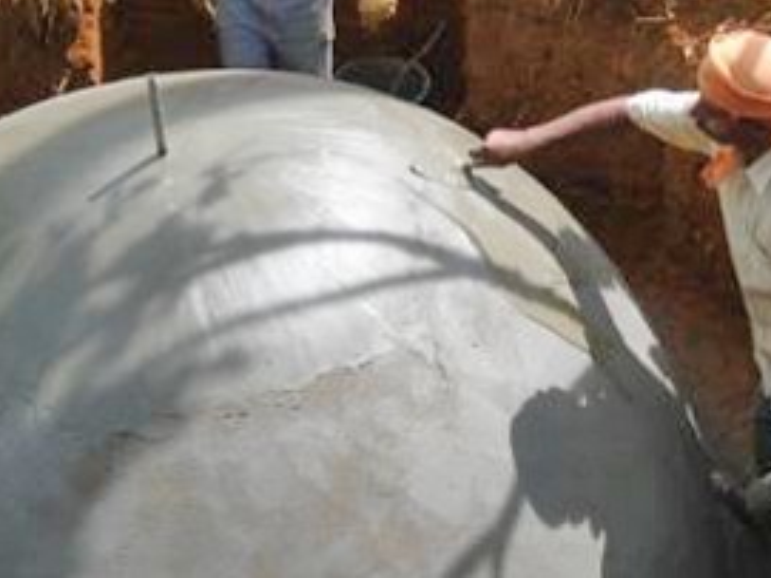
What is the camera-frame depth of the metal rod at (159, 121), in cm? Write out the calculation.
Edge pixels: (152, 75), (162, 157)
Actual size parallel to the image plane ≈ 20.5 cm
Apparent size = √((162 − 152)² + (157 − 75)²) = 83 px
Focal length ≈ 1750 px
Depth = focal length × actual size ÷ apparent size = 1750 × 20.5 ÷ 83 = 432.2 cm
